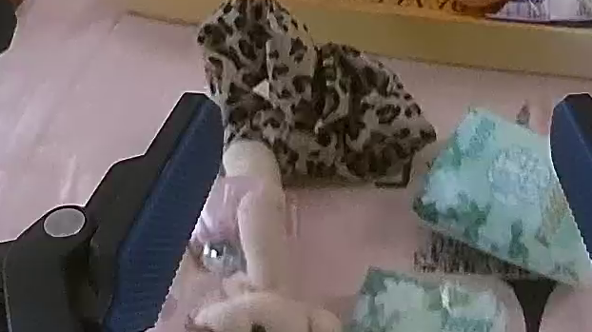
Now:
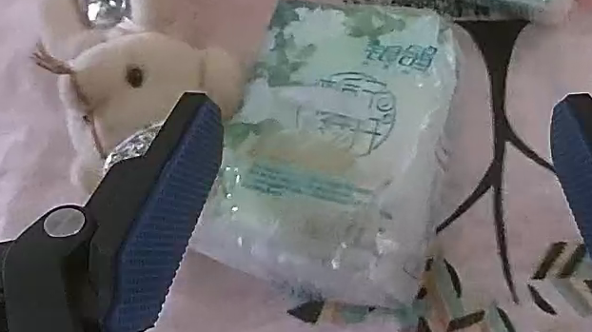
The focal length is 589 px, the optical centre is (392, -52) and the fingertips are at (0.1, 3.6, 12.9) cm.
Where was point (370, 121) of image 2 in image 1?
out of view
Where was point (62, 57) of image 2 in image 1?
[193, 312]
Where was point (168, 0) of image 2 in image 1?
[278, 261]
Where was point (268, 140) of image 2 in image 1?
out of view
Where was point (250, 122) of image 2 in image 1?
out of view
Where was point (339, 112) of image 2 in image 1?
out of view
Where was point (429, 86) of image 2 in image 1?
out of view
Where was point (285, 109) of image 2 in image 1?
out of view
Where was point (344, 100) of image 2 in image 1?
out of view
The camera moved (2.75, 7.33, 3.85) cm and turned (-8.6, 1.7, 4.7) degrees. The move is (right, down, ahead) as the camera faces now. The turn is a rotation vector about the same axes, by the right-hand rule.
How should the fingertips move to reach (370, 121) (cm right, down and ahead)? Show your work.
Match in image 1: out of view, so can't triangulate
Estimated depth ≈ 13.8 cm
Right of the camera = (x − centre x) × depth / focal length = (370 − 392) × 13.8 / 589 = -0.5 cm
Down from the camera = (y − centre y) × depth / focal length = (121 − (-52)) × 13.8 / 589 = 4.1 cm
From the fingertips = (right, down, depth) − fingertips = (-0.5, 4.1, 13.8) − (0.1, 3.6, 12.9) = (-0.6, 0.5, 0.9) cm
Is that point where the fingertips would close? maybe
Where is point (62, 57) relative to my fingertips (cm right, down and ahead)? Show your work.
Match in image 1: (193, 312)
Lens distortion: too large to triangulate
Estimated depth ≈ 16.4 cm
Right of the camera ≈ -10.5 cm
Down from the camera ≈ 3.5 cm
From the fingertips = (right, down, depth) − fingertips = (-10.5, 3.5, 16.4) − (0.1, 3.6, 12.9) = (-10.6, -0.1, 3.5) cm
Is that point where the fingertips would close? no
